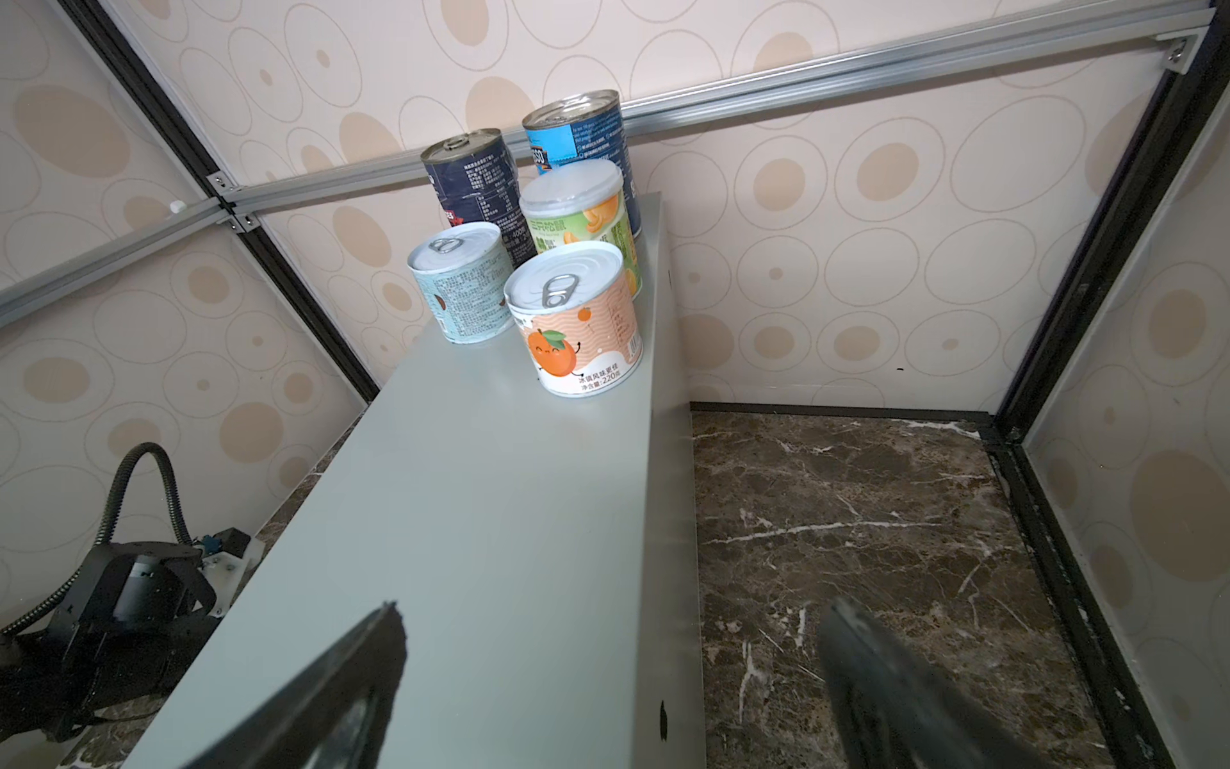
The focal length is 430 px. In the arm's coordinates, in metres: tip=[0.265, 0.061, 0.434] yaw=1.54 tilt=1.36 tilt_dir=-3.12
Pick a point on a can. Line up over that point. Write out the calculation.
Can: at (565, 292)
Spot straight below the gripper: (659, 729)
Gap right in the picture ≈ -0.028 m
Gap up in the picture ≈ 0.177 m
Picture right, in the arm's axes = (cos(yaw), sin(yaw)) = (cos(1.54), sin(1.54)) = (0.031, 1.000)
Picture up, in the arm's axes = (-sin(yaw), cos(yaw)) = (-1.000, 0.031)
Move = gap right · picture right + gap up · picture up = -0.028 · (0.031, 1.000) + 0.177 · (-1.000, 0.031) = (-0.178, -0.023) m
New position = tip + move = (0.265, 0.061) + (-0.178, -0.023) = (0.087, 0.038) m
Length of the move = √((-0.178)² + (-0.023)²) = 0.179 m
Lined up already (within 0.02 m)? 0.179 ≥ 0.02, so no
